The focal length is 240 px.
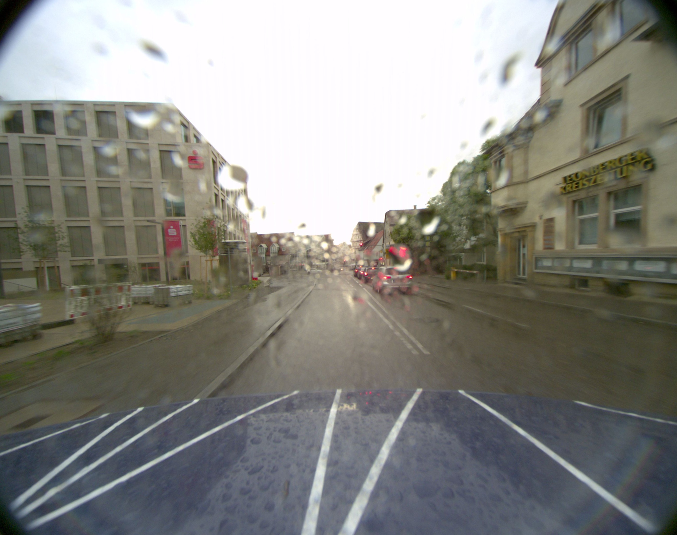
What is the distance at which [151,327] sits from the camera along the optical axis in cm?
691

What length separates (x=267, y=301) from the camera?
11641 mm

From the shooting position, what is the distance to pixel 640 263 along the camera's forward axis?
23.9 ft

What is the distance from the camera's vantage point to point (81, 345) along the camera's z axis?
17.4ft

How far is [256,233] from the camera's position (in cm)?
7998

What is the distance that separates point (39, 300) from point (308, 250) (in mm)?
61253

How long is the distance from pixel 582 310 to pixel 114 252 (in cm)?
3407

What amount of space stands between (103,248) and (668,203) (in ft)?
119

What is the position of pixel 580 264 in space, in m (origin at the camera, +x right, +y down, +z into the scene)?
(9.30, -0.22, 9.20)

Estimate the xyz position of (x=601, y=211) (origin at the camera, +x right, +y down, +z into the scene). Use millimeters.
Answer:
(9241, -2084, 8404)

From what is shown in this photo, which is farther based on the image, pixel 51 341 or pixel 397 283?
pixel 397 283

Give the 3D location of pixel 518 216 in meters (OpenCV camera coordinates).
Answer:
(9.35, -2.78, 12.44)

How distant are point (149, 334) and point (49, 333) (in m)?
3.02

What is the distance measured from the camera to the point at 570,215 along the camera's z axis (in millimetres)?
9589

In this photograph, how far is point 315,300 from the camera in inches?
470

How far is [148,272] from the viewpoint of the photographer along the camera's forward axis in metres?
24.4

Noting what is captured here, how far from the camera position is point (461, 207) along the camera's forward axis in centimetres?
1866

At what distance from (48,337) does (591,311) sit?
15.0 meters

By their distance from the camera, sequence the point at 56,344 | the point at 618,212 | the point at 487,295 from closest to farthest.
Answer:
the point at 56,344
the point at 618,212
the point at 487,295

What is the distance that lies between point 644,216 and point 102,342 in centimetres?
1463

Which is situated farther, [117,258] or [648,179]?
[117,258]

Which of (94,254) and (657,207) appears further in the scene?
(94,254)

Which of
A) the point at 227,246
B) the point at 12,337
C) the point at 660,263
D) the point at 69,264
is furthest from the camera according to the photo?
the point at 69,264
